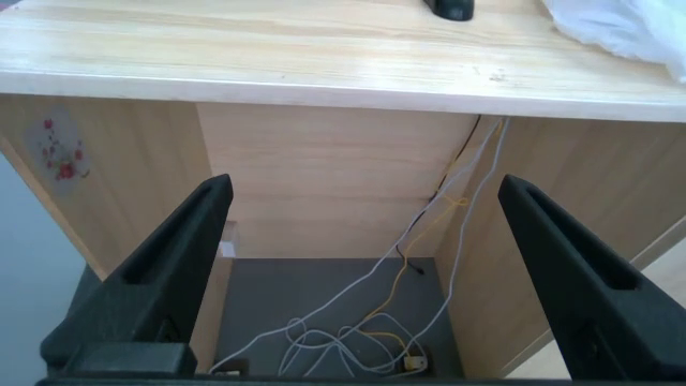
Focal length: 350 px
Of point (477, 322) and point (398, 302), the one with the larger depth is point (398, 302).
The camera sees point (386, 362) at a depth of 108 cm.
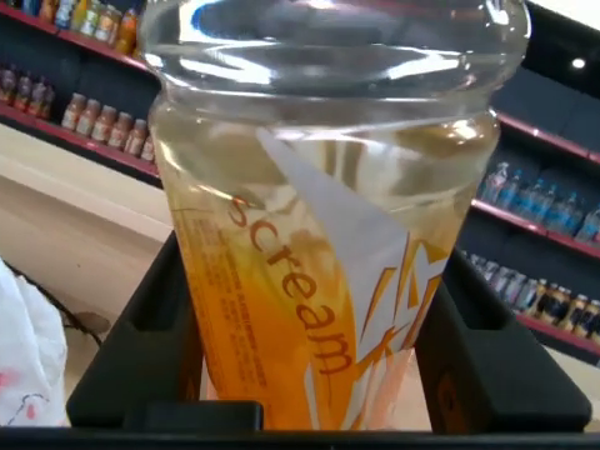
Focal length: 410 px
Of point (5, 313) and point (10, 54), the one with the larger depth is point (10, 54).
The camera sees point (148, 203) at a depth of 42 cm.
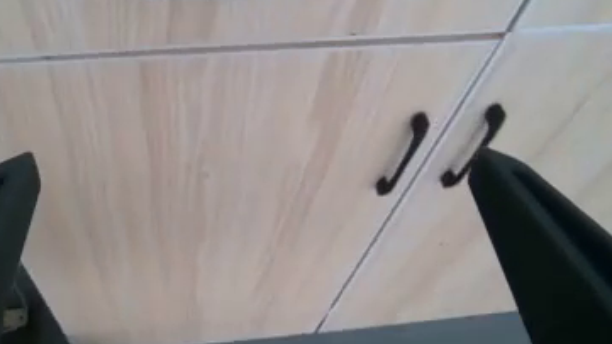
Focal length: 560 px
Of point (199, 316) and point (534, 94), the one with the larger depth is point (199, 316).
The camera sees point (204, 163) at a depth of 55 cm.
